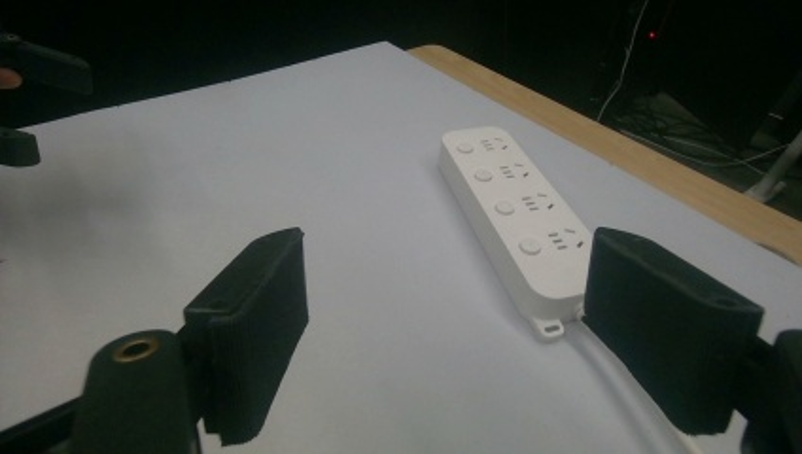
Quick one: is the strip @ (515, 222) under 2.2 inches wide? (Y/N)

N

